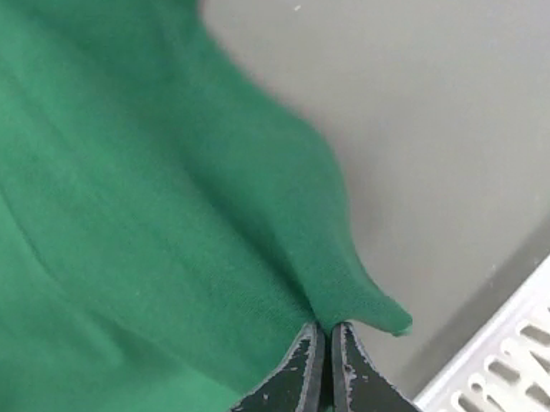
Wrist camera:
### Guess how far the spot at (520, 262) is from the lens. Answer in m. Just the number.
0.287

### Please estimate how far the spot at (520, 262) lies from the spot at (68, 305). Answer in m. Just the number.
0.222

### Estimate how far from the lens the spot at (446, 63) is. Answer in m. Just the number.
0.271

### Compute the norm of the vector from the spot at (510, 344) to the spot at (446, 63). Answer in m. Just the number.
0.143

